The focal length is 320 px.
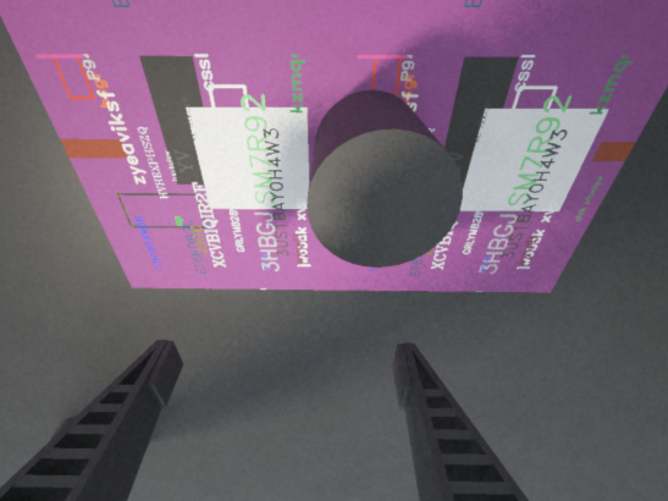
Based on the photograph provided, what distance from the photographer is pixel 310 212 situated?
9.6 centimetres

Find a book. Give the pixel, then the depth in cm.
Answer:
[279,42], 11.5 cm

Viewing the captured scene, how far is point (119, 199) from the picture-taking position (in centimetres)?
15.1

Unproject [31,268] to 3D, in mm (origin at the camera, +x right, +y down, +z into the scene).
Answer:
(-200, 12, 207)

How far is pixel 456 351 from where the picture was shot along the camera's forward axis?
0.850 feet

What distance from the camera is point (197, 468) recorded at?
400mm

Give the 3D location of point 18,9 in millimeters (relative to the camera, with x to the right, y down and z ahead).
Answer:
(-108, -83, 108)

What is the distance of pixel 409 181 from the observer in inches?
3.57

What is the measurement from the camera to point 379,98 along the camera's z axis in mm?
112

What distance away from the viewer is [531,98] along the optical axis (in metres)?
0.127

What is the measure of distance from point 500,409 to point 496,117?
29.0 centimetres

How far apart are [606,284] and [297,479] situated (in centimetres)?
41.1

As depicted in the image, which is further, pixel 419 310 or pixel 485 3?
pixel 419 310

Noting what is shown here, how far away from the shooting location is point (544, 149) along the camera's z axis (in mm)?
139

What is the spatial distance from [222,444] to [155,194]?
0.324 meters

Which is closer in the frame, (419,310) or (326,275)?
(326,275)

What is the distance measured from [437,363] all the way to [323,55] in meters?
0.241

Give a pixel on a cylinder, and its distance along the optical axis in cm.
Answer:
(380, 182), 9.1 cm
